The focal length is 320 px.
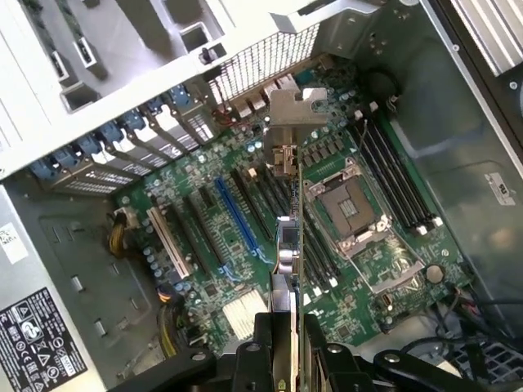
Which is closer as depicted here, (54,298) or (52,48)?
(54,298)

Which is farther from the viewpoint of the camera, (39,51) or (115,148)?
(39,51)

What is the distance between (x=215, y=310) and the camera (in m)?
0.363

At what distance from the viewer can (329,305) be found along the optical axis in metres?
0.359

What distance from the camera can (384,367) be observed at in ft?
0.288

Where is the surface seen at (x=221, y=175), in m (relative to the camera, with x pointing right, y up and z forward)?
(-0.046, 0.028, 0.372)

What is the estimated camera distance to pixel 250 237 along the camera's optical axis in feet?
1.175

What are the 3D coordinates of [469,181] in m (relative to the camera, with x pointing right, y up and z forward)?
(0.190, 0.017, 0.290)

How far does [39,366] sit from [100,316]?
0.156 feet

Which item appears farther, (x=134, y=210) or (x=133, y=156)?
(x=134, y=210)

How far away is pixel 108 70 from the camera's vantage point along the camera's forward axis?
0.393 m

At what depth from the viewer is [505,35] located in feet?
1.330

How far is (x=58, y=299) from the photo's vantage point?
0.722 feet

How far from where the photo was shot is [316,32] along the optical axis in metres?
0.294

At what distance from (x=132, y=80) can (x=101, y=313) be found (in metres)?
0.277

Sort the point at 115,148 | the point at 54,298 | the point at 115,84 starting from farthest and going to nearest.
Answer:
the point at 115,84, the point at 115,148, the point at 54,298

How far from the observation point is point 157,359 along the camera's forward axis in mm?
298

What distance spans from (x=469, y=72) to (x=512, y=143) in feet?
0.189

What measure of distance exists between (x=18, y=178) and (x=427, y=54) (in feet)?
1.079

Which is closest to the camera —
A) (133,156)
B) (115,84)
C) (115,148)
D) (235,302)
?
(115,148)

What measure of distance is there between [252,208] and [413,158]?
19.3 cm

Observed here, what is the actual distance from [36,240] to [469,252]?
0.409 metres

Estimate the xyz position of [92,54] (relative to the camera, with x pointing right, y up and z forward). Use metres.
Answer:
(-0.195, 0.167, 0.368)
